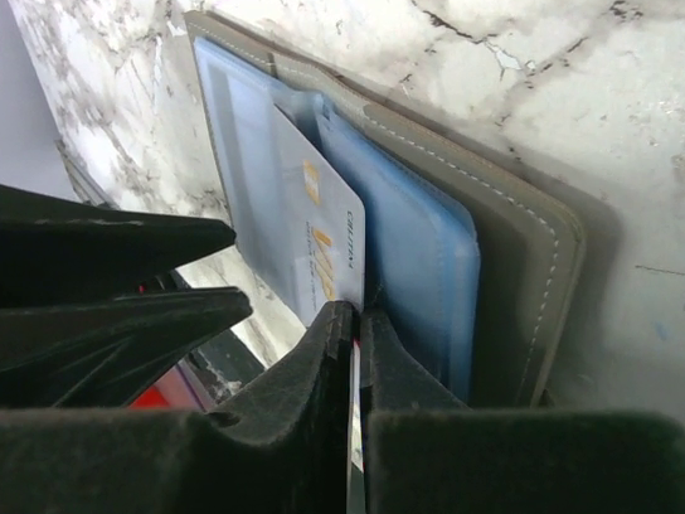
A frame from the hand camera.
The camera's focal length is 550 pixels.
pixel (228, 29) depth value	6.6 inches.
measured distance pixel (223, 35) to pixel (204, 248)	3.0 inches.
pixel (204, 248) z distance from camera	8.1 inches.
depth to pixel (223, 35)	6.7 inches.
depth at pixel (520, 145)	3.8 inches.
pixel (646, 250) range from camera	3.3 inches.
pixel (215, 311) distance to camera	7.3 inches.
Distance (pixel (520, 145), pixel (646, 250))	1.1 inches.
